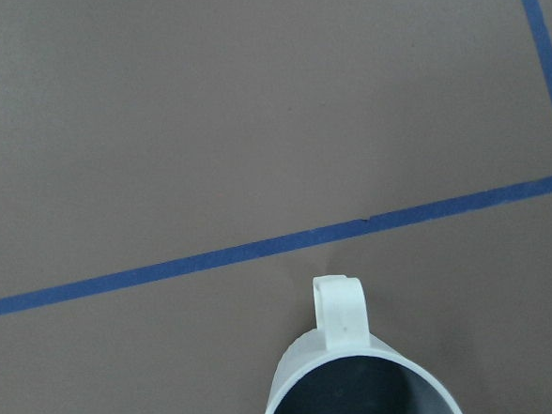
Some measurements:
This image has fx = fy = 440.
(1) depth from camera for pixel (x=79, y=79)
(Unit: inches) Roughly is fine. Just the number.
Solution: 11
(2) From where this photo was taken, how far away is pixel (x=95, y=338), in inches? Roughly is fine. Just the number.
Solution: 10
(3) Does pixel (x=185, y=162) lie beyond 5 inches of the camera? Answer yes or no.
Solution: Yes
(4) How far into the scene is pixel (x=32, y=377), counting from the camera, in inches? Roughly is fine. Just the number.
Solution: 10
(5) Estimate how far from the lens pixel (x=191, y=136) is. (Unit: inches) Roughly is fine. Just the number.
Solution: 11
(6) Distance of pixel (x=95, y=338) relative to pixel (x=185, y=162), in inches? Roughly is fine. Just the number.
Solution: 5
